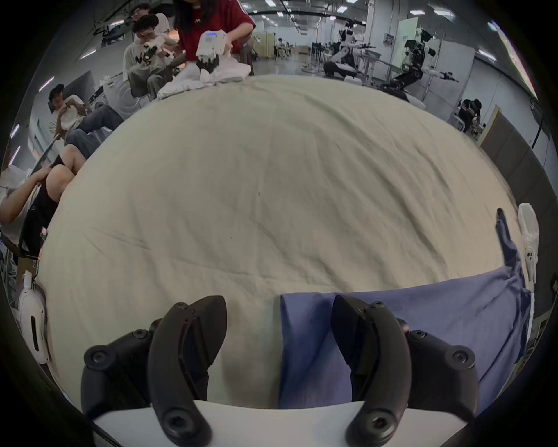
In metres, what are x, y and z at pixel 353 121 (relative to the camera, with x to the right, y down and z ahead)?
(0.135, -0.188, 0.245)

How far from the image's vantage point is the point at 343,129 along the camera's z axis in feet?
0.735

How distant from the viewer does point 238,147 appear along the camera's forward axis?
195 mm

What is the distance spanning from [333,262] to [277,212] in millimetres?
62

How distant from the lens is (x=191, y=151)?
0.196 metres

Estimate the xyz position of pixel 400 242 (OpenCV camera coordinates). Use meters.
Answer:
(0.113, 0.018, 0.126)

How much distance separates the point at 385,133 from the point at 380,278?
0.271 meters

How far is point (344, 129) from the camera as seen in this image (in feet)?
0.734

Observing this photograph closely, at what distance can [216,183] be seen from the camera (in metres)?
0.162

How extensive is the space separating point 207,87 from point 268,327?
709 mm

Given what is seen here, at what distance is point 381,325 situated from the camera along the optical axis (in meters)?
0.060

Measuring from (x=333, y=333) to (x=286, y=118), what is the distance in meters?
0.289

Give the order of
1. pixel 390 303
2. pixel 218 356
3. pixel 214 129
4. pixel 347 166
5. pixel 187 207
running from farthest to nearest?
pixel 214 129, pixel 347 166, pixel 187 207, pixel 390 303, pixel 218 356

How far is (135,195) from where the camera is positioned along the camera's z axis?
0.158 meters

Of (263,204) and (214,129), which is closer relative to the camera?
(263,204)

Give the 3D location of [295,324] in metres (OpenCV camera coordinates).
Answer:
(0.011, 0.067, 0.096)

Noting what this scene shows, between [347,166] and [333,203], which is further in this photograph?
[347,166]

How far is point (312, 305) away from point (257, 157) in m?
0.163

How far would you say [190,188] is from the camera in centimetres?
15.9

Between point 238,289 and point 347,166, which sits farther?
point 347,166

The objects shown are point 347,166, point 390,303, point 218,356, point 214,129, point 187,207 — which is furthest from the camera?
point 214,129

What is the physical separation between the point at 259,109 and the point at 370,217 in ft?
0.892

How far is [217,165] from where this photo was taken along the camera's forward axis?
176 mm
